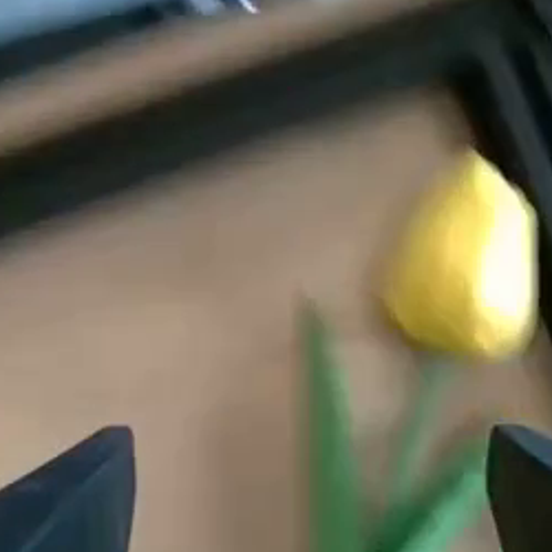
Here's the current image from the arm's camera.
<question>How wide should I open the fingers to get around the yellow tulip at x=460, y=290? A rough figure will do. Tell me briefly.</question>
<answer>roughly 36mm</answer>
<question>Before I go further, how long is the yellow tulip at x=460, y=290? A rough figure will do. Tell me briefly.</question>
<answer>Around 52mm, longest side.</answer>
